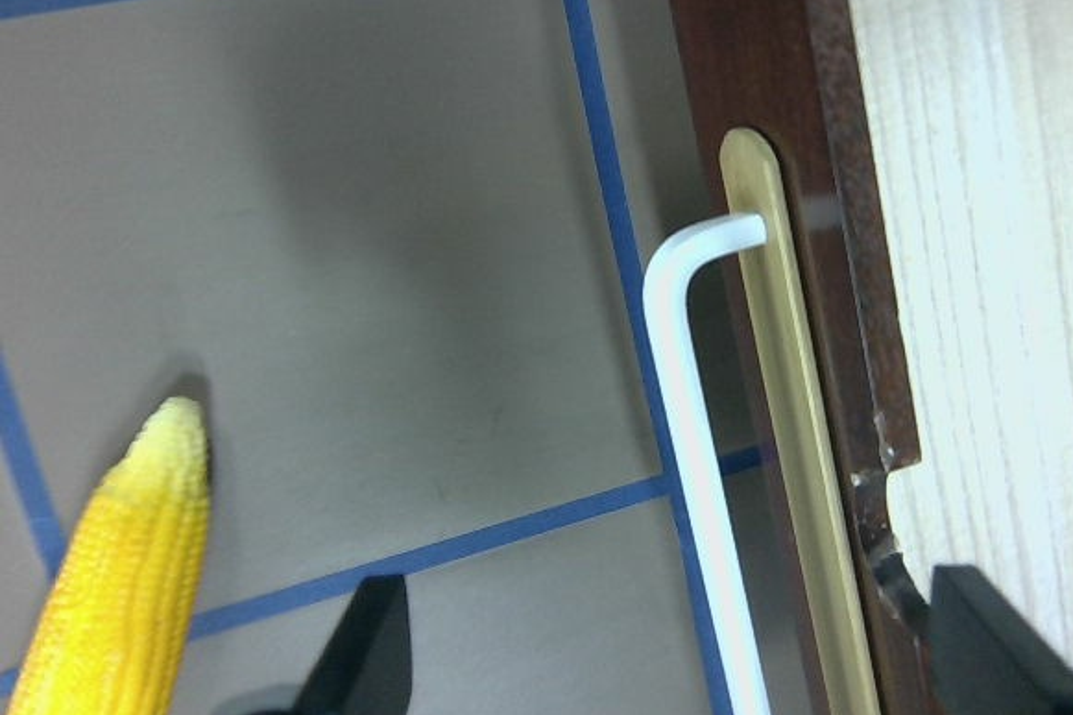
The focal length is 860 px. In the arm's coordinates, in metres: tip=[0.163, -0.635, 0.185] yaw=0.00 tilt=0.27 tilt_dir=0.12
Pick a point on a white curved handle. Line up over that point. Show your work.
White curved handle: pixel (721, 237)
Where the gripper would land: (499, 385)
Gap right in the image ≈ 0.041 m
Gap up in the image ≈ 0.063 m
Image right, in the arm's axes = (cos(yaw), sin(yaw)) = (cos(0.00), sin(0.00)) = (1.000, 0.000)
Image up, in the arm's axes = (-sin(yaw), cos(yaw)) = (0.000, 1.000)
Move = gap right · image right + gap up · image up = 0.041 · (1.000, 0.000) + 0.063 · (0.000, 1.000) = (0.041, 0.063) m
New position = tip + move = (0.163, -0.635) + (0.041, 0.063) = (0.204, -0.572) m
Length of the move = √(0.041² + 0.063²) = 0.075 m
Lined up before the move (within 0.02 m)? 0.075 ≥ 0.02, so no
